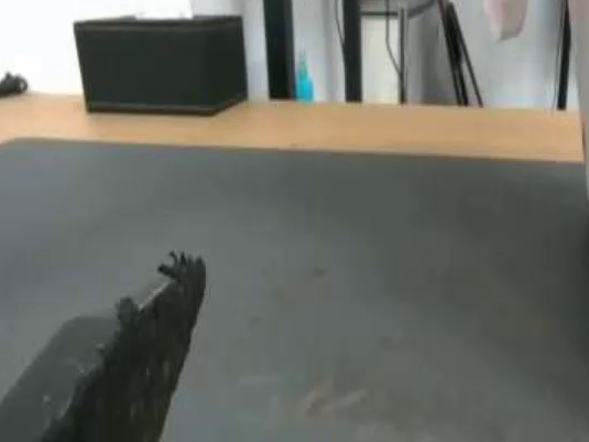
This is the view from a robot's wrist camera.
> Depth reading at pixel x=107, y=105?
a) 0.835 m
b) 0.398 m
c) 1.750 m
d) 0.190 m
a)
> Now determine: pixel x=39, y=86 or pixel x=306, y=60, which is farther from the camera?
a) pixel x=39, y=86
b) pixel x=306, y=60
b)
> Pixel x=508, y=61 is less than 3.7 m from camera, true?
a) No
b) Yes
b)
